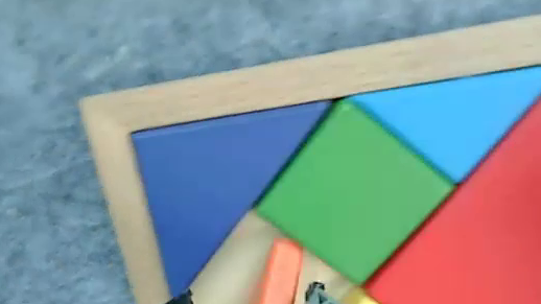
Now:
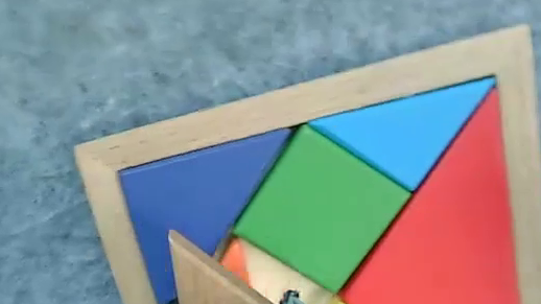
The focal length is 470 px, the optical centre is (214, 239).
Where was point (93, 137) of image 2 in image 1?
[101, 90]
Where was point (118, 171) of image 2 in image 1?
[131, 133]
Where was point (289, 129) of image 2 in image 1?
[328, 102]
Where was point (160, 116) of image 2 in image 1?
[179, 73]
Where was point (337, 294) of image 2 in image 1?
[361, 286]
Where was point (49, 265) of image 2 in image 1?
[48, 227]
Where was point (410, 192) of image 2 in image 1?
[455, 185]
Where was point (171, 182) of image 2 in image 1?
[189, 150]
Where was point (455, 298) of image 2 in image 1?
[482, 300]
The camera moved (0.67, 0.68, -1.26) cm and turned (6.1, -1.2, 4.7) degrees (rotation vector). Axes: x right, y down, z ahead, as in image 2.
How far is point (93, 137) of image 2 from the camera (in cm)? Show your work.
Match in image 1: (101, 90)
Lens distortion: small
Corrected for the turn = (101, 90) rotated by (-6.1, 1.2, -4.7) degrees = (105, 153)
Shift in y = 153 - 137 = 16 px
Pixels from centre = 153 - 239 = -86 px
Depth = (focal length · move down - pixels from centre · move ahead) / shift = (470 · 0.68 - (-86) · (-1.26)) / 16 = (319.6 - 108.36) / 16 = 211.24 / 16 = 13.2 cm
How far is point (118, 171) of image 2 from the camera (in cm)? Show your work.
Match in image 1: (131, 133)
Lens distortion: small
Corrected for the turn = (131, 133) rotated by (-6.1, 1.2, -4.7) degrees = (136, 191)
Shift in y = 191 - 171 = 20 px
Pixels from centre = 191 - 239 = -48 px
Depth = (focal length · move down - pixels from centre · move ahead) / shift = (470 · 0.68 - (-48) · (-1.26)) / 20 = (319.6 - 60.48) / 20 = 259.12 / 20 = 13.0 cm
